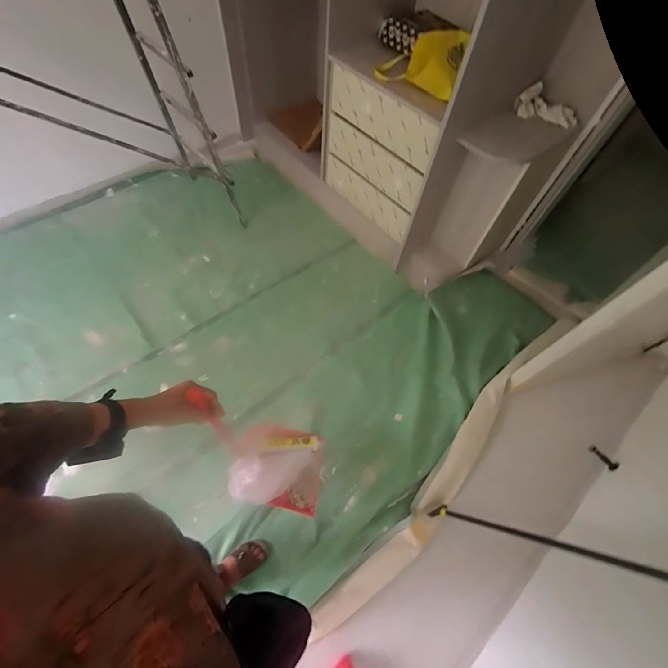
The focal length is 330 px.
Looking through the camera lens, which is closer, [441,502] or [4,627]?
[4,627]

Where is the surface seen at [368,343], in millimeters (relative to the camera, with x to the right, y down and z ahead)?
(164, 46, 1571)

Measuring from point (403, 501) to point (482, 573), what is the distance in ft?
1.039

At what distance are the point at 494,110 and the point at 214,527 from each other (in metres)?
1.847

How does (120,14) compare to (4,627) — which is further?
(120,14)

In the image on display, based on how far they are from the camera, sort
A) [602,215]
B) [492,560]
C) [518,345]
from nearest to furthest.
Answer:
[492,560] < [518,345] < [602,215]

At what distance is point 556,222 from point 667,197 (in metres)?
0.539

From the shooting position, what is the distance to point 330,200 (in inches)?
76.55

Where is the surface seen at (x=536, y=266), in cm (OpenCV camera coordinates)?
(141.2, -46.9, 230.0)

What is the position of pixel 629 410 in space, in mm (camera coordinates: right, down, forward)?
(1299, 338, 1452)

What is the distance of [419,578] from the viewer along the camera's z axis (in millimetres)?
1106

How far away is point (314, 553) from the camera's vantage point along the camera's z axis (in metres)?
1.128

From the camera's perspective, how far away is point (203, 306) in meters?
1.629

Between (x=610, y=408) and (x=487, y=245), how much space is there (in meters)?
0.959

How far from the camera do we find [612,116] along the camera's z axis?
1.285 meters

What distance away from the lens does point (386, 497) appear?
121.5 cm

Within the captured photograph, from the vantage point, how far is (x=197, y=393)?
546 millimetres

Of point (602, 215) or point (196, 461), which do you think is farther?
point (602, 215)

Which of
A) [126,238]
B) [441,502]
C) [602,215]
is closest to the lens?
[441,502]

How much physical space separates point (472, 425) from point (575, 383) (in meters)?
0.524

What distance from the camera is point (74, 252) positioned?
1.724 meters

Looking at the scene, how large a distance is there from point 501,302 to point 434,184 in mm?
701

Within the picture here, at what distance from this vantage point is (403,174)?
148.2cm
